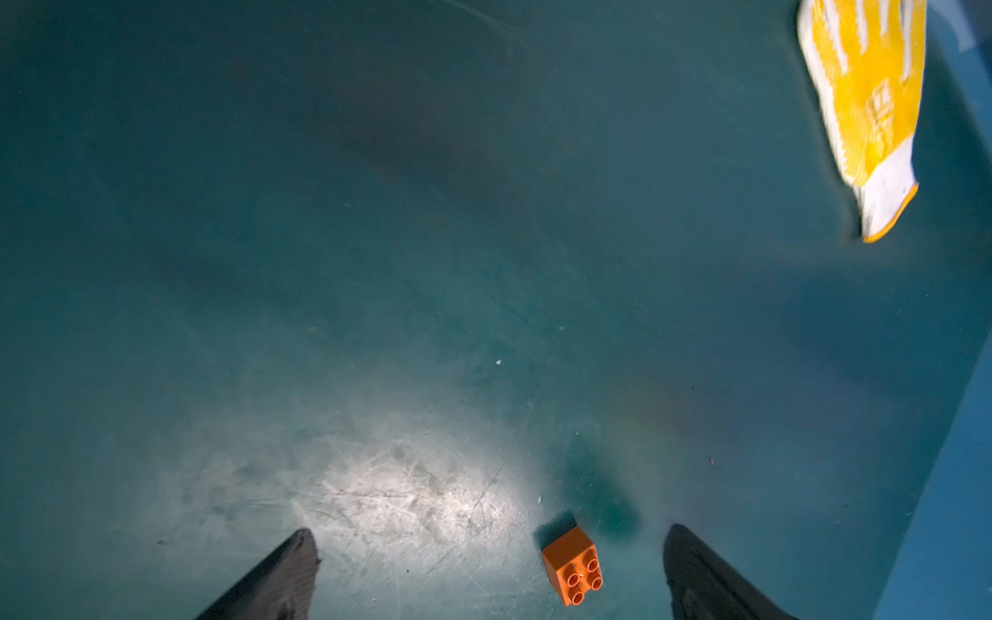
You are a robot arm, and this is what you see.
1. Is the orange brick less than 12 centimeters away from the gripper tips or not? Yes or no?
no
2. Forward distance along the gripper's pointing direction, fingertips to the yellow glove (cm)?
24.7 centimeters in the pointing direction.
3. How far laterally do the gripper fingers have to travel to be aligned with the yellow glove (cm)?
Best guess: 28.7 centimeters right.
